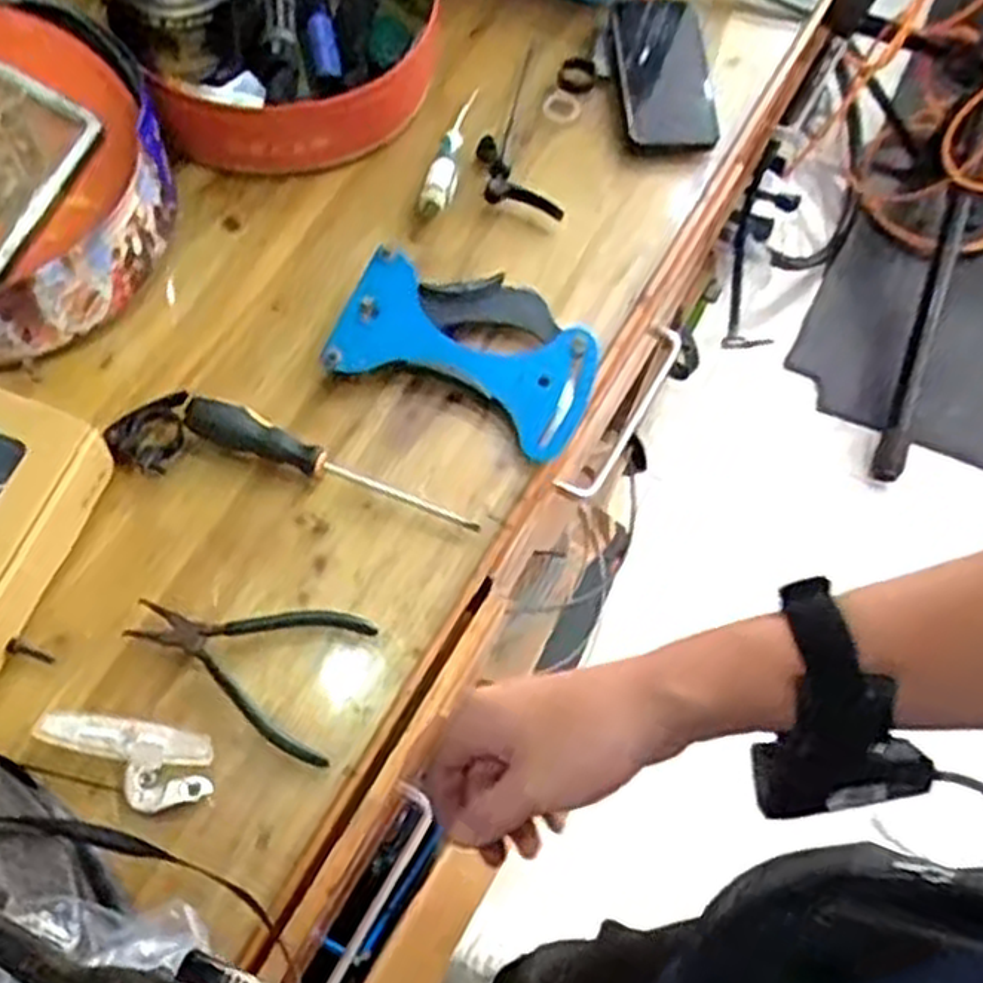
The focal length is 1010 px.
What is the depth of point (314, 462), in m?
0.696
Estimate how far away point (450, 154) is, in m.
0.815
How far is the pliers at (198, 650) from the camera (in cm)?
65.9
